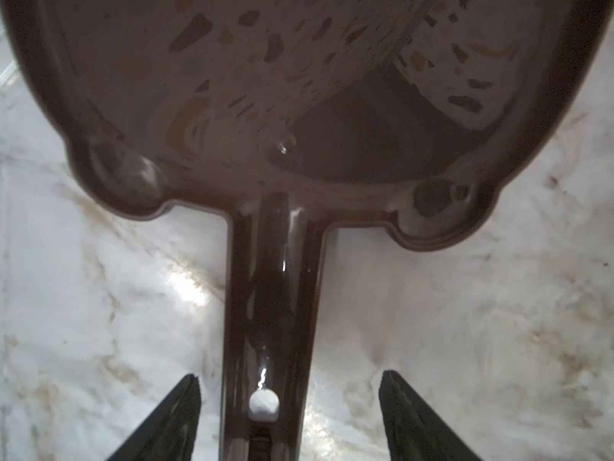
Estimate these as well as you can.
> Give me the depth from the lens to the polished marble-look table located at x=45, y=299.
90 millimeters, roughly.
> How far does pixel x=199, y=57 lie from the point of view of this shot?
Somewhere near 84 millimeters.
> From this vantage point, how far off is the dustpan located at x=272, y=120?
89 millimeters from the camera.
